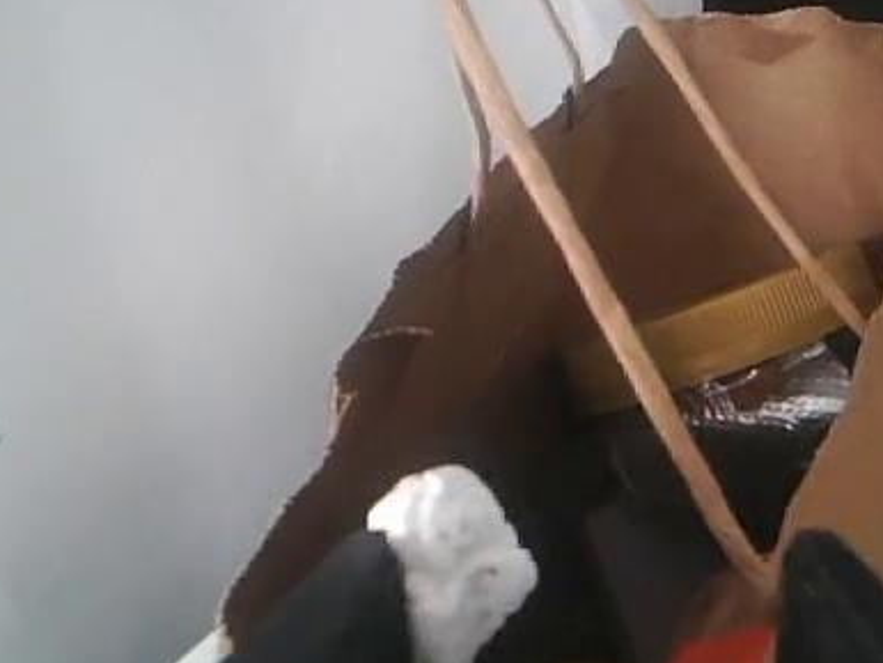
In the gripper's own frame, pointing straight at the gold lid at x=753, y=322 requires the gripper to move down.
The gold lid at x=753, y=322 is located 18.0 centimetres from the end effector's fingertips.
